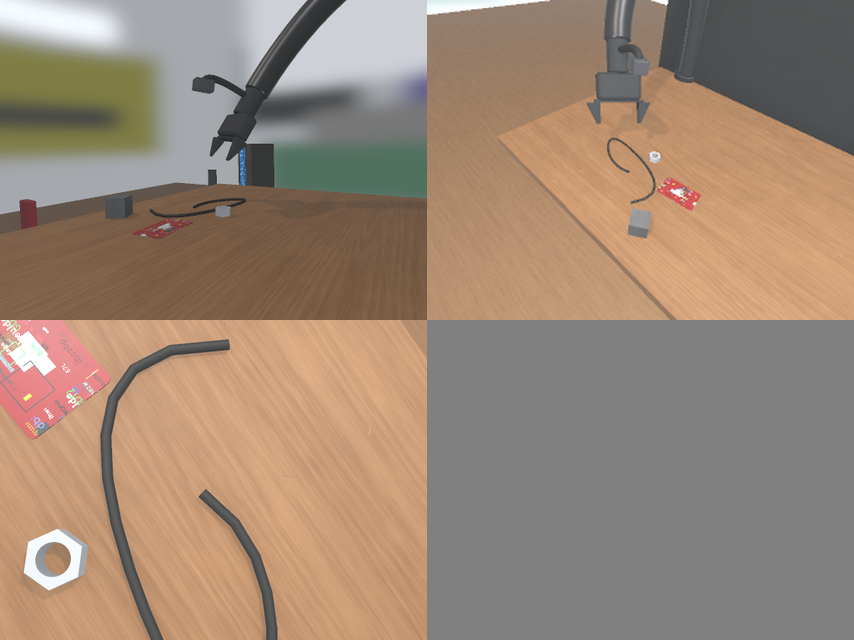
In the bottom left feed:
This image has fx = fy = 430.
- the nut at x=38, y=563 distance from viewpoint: 22 centimetres
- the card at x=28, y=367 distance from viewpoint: 24 centimetres
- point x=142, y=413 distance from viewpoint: 24 centimetres
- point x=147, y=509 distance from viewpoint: 23 centimetres
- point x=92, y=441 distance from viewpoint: 23 centimetres
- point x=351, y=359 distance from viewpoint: 25 centimetres
